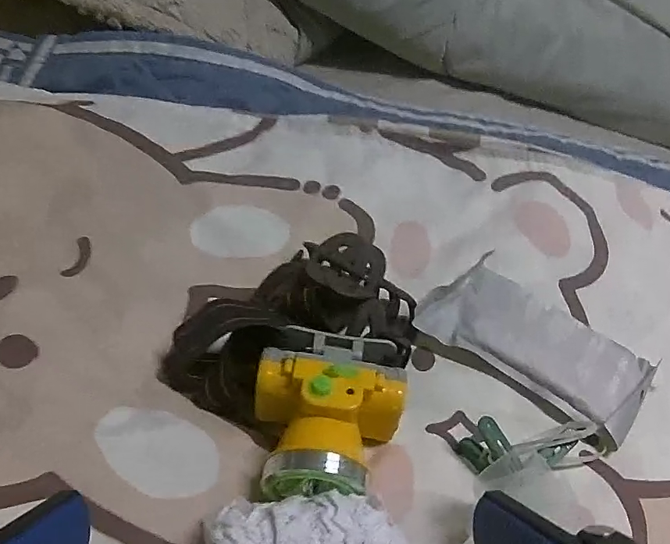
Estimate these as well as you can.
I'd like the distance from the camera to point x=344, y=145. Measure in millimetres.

Point x=344, y=145 sits about 445 mm away.

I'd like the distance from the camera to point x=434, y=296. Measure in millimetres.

Point x=434, y=296 sits about 352 mm away.

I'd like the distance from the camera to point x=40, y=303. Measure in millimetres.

Point x=40, y=303 sits about 304 mm away.

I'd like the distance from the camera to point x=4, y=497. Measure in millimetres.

Point x=4, y=497 sits about 218 mm away.

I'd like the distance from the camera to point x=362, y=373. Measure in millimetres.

Point x=362, y=373 sits about 270 mm away.

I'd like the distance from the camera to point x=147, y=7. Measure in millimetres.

Point x=147, y=7 sits about 463 mm away.

